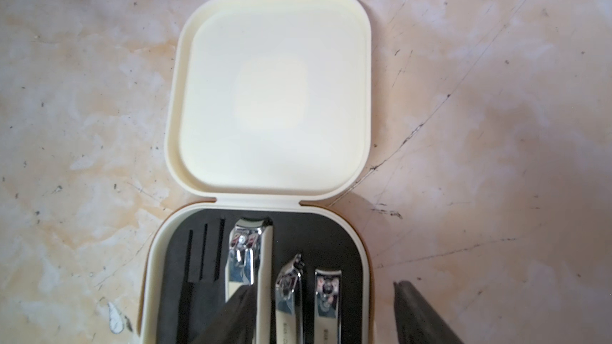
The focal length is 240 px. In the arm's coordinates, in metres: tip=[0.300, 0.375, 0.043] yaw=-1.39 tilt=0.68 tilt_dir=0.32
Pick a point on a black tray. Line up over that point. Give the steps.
Black tray: pixel (328, 232)
Going straight down, the gripper lands at: (324, 296)
Offset right in the picture ~ 0.002 m
Offset up in the picture ~ 0.026 m
Picture right, in the arm's axes = (cos(yaw), sin(yaw)) = (cos(-1.39), sin(-1.39)) = (0.180, -0.984)
Picture up, in the arm's axes = (-sin(yaw), cos(yaw)) = (0.984, 0.180)
Move = offset right * picture right + offset up * picture up = 0.002 * (0.180, -0.984) + 0.026 * (0.984, 0.180) = (0.026, 0.003) m
Goal = tip + move = (0.300, 0.375) + (0.026, 0.003) = (0.326, 0.378) m
Distance to move = sqrt(0.026**2 + 0.003**2) = 0.026 m
Lined up before moving (within 0.02 m)? 0.026 >= 0.02, so no
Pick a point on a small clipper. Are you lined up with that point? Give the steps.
Small clipper: pixel (327, 291)
Going straight down, the gripper lands at: (324, 296)
Offset right in the picture ~ 0.001 m
Offset up in the picture ~ 0.002 m
Picture right, in the arm's axes = (cos(yaw), sin(yaw)) = (cos(-1.39), sin(-1.39)) = (0.180, -0.984)
Picture up, in the arm's axes = (-sin(yaw), cos(yaw)) = (0.984, 0.180)
Move = offset right * picture right + offset up * picture up = 0.001 * (0.180, -0.984) + 0.002 * (0.984, 0.180) = (0.002, -0.001) m
Goal = tip + move = (0.300, 0.375) + (0.002, -0.001) = (0.302, 0.374) m
Distance to move = sqrt(0.002**2 + (-0.001)**2) = 0.002 m
Lined up (within 0.02 m)? 0.002 < 0.02, so yes
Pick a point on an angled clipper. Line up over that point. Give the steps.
Angled clipper: pixel (288, 291)
Going straight down, the gripper lands at: (324, 296)
Offset right in the picture ~ -0.017 m
Offset up in the picture ~ 0.001 m
Picture right, in the arm's axes = (cos(yaw), sin(yaw)) = (cos(-1.39), sin(-1.39)) = (0.180, -0.984)
Picture up, in the arm's axes = (-sin(yaw), cos(yaw)) = (0.984, 0.180)
Move = offset right * picture right + offset up * picture up = -0.017 * (0.180, -0.984) + 0.001 * (0.984, 0.180) = (-0.002, 0.017) m
Goal = tip + move = (0.300, 0.375) + (-0.002, 0.017) = (0.298, 0.392) m
Distance to move = sqrt((-0.002)**2 + 0.017**2) = 0.017 m
Lined up before moving (within 0.02 m)? 0.017 < 0.02, so yes
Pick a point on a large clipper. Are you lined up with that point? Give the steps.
Large clipper: pixel (242, 255)
Going straight down, the gripper lands at: (324, 296)
Offset right in the picture ~ -0.037 m
Offset up in the picture ~ 0.016 m
Picture right, in the arm's axes = (cos(yaw), sin(yaw)) = (cos(-1.39), sin(-1.39)) = (0.180, -0.984)
Picture up, in the arm's axes = (-sin(yaw), cos(yaw)) = (0.984, 0.180)
Move = offset right * picture right + offset up * picture up = -0.037 * (0.180, -0.984) + 0.016 * (0.984, 0.180) = (0.009, 0.039) m
Goal = tip + move = (0.300, 0.375) + (0.009, 0.039) = (0.309, 0.414) m
Distance to move = sqrt(0.009**2 + 0.039**2) = 0.040 m
Lined up (within 0.02 m)? 0.040 >= 0.02, so no
